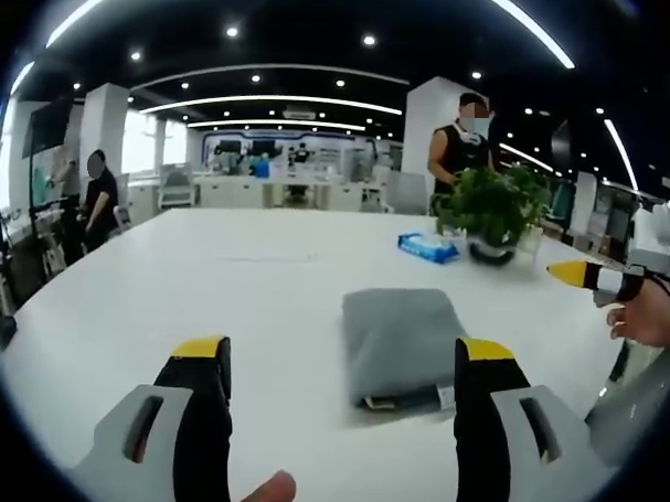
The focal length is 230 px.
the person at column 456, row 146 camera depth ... 53 inches
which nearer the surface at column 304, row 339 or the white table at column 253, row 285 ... The surface at column 304, row 339
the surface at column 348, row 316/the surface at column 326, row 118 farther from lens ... The surface at column 326, row 118
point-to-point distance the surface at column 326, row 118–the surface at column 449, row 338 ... 227 inches
